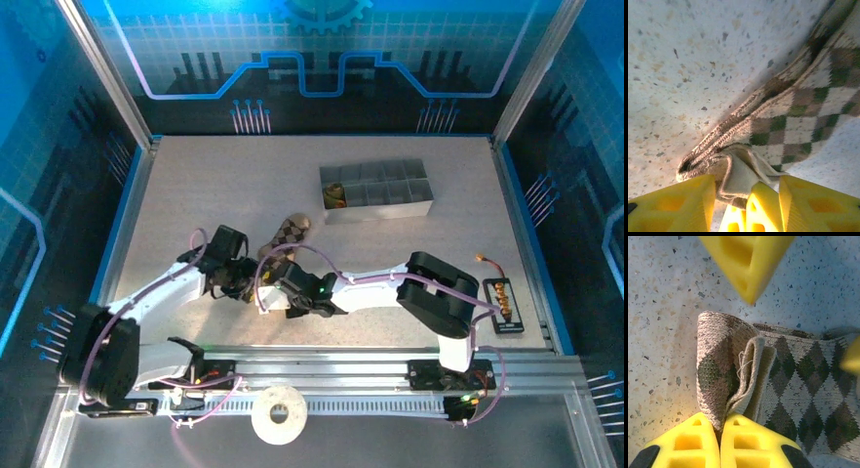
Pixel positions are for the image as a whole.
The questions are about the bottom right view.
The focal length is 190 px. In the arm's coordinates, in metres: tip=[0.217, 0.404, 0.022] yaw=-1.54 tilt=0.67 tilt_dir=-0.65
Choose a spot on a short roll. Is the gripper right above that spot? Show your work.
Short roll: at (721, 366)
Going straight down, the gripper lands at: (710, 418)
Gap right in the image ≈ -0.002 m
Gap up in the image ≈ 0.028 m
Image right, in the arm's axes = (cos(yaw), sin(yaw)) = (cos(-1.54), sin(-1.54)) = (0.031, -1.000)
Image up, in the arm's axes = (-sin(yaw), cos(yaw)) = (1.000, 0.031)
Move = gap right * image right + gap up * image up = -0.002 * (0.031, -1.000) + 0.028 * (1.000, 0.031) = (0.028, 0.003) m
New position = tip + move = (0.217, 0.404) + (0.028, 0.003) = (0.245, 0.407) m
Length of the move = sqrt(0.028^2 + 0.003^2) = 0.028 m
Lined up (within 0.02 m)? 0.028 >= 0.02, so no
